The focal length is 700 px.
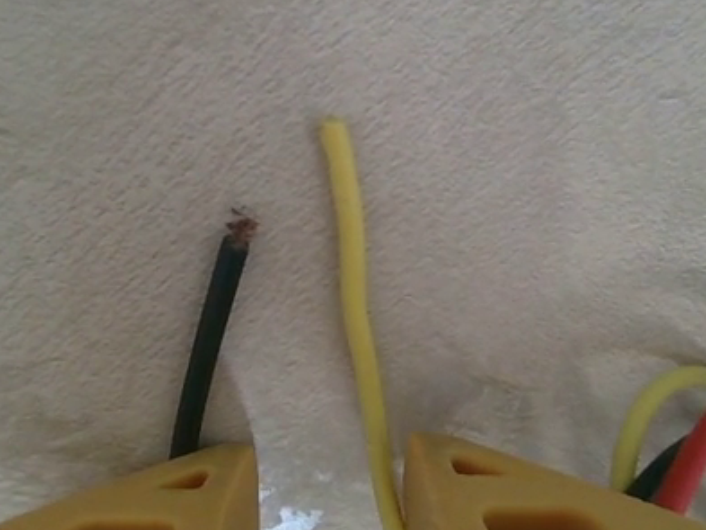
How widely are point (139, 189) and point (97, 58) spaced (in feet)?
0.05

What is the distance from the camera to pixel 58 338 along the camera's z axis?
0.261 ft

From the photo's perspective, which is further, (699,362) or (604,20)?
(699,362)

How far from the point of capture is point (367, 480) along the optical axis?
0.10 meters

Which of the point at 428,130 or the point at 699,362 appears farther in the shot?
the point at 699,362

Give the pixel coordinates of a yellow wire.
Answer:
(353, 288)

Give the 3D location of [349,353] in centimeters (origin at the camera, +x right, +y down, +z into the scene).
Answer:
(-0.1, 1.1, 9.1)

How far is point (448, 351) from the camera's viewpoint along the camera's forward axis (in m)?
0.10

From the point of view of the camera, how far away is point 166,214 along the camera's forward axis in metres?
0.08

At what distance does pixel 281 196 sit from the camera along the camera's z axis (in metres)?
0.08

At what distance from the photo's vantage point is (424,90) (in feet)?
0.26

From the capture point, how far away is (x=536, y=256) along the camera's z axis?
94mm

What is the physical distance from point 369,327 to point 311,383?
0.01 metres

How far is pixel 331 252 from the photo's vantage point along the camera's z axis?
8.5 cm

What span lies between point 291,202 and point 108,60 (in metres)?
0.03

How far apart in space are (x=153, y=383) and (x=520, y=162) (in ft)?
0.17

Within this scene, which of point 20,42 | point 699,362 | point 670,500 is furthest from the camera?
point 699,362

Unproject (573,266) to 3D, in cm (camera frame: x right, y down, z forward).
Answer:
(3.0, 0.0, 9.6)
